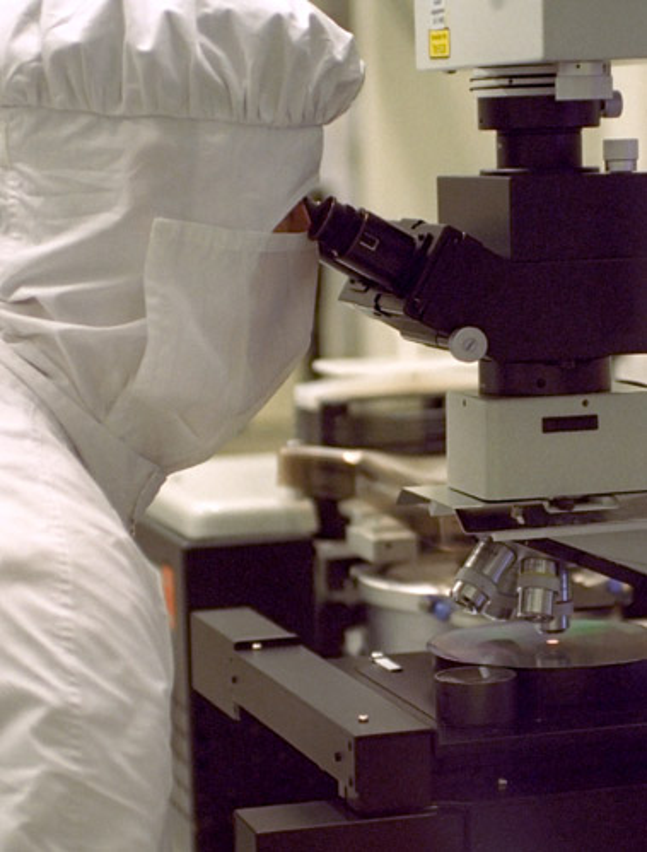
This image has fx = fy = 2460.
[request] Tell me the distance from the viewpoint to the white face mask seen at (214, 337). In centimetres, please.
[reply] approx. 181.9 centimetres
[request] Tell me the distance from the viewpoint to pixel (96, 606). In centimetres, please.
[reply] approx. 163.4 centimetres
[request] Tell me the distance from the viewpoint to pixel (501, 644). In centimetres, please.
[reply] approx. 183.6 centimetres
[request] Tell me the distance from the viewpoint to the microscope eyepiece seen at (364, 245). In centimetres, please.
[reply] approx. 174.6 centimetres
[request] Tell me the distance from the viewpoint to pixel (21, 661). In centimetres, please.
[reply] approx. 160.4 centimetres
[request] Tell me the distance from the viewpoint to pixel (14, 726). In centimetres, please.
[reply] approx. 159.7 centimetres
